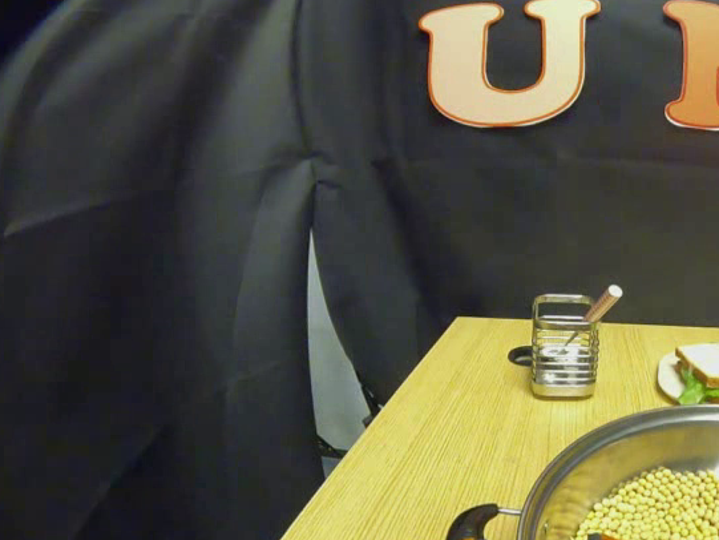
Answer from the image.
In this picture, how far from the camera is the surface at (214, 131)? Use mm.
656
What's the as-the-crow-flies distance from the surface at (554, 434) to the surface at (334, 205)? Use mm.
607
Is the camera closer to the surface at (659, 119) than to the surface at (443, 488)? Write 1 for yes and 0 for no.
0
